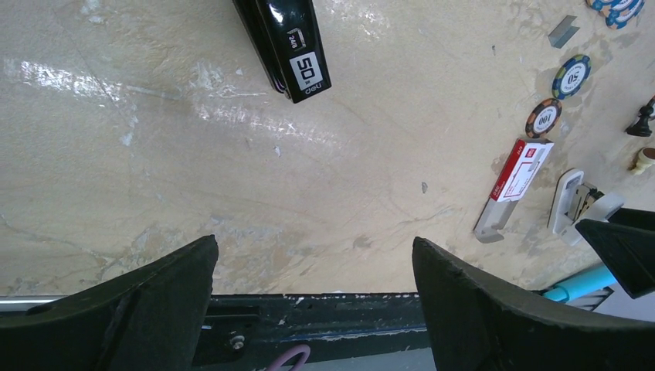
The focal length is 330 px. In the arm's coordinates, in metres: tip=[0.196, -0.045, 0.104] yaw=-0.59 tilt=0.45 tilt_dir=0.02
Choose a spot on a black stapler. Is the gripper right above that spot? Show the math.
Black stapler: pixel (280, 23)
Where the gripper would land: (265, 148)
Error right in the picture ≈ 0.004 m
Error up in the picture ≈ 0.082 m
Picture right, in the arm's axes = (cos(yaw), sin(yaw)) = (cos(-0.59), sin(-0.59)) = (0.831, -0.556)
Picture up, in the arm's axes = (-sin(yaw), cos(yaw)) = (0.556, 0.831)
Move = error right × picture right + error up × picture up = 0.004 × (0.831, -0.556) + 0.082 × (0.556, 0.831) = (0.049, 0.066) m
Target = tip + move = (0.196, -0.045) + (0.049, 0.066) = (0.245, 0.021) m
Distance to move = √(0.049² + 0.066²) = 0.082 m
Lined up (within 0.02 m)? 0.082 ≥ 0.02, so no
